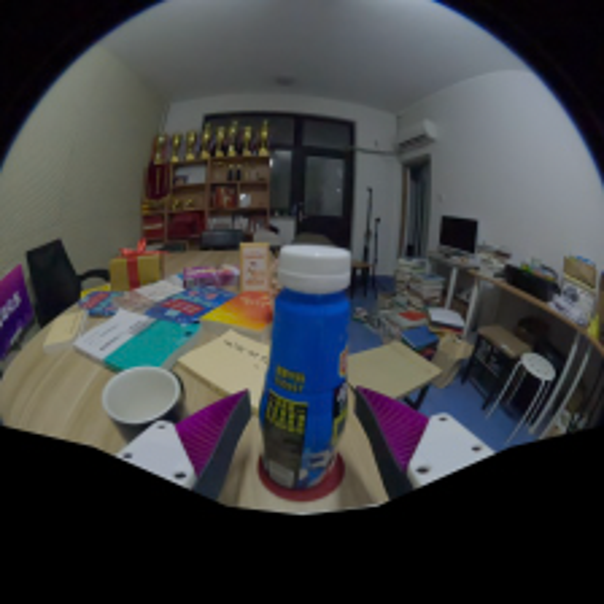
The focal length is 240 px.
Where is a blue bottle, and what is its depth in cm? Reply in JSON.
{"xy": [306, 397], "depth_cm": 12.2}
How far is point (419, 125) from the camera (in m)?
2.161
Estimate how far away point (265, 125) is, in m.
2.584
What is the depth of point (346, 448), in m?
0.220
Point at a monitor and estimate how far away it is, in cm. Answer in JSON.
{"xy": [459, 235], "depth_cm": 201.5}
